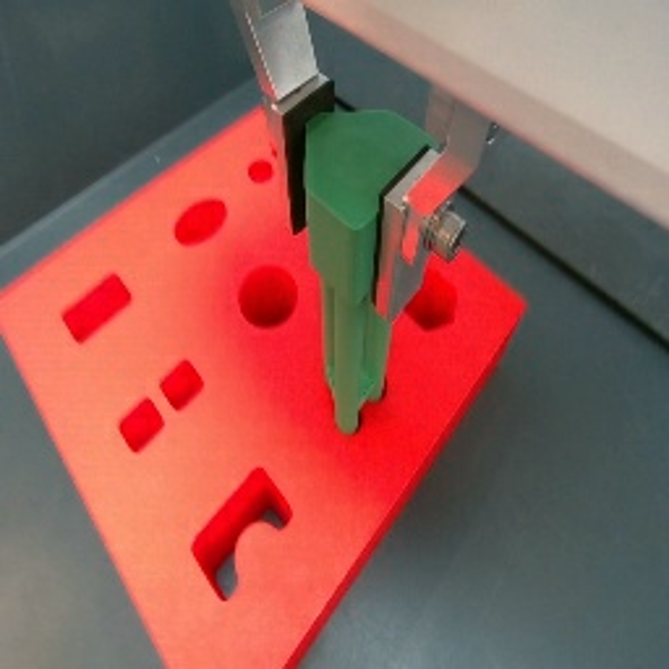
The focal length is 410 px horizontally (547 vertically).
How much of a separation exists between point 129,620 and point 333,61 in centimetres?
38.3

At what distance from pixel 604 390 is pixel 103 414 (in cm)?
30.7

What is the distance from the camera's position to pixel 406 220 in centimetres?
11.6

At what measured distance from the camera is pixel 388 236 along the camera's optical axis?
0.403ft

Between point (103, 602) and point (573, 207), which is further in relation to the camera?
point (573, 207)

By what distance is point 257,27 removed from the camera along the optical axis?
11.8 centimetres

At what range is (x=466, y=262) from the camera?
0.252 metres

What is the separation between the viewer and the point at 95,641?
0.208m

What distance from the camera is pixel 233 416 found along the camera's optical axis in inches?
8.18

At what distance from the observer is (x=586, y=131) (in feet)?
0.202

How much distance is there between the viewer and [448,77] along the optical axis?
0.073 meters

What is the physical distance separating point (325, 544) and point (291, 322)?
0.094 meters

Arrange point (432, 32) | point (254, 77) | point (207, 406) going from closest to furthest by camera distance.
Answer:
point (432, 32) → point (207, 406) → point (254, 77)

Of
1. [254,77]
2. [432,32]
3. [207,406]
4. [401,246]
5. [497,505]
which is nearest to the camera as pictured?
[432,32]

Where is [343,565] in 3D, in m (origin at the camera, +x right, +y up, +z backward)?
(0.007, -0.076, -0.178)

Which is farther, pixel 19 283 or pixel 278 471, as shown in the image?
pixel 19 283

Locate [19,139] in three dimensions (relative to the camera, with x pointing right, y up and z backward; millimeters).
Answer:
(-236, 112, -310)

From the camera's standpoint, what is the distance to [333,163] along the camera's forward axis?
0.422ft

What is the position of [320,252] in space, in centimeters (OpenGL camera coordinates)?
(-0.2, 2.0, -13.4)

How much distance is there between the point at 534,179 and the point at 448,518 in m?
0.207

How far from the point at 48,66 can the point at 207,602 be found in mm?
318

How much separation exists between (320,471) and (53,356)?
0.510ft
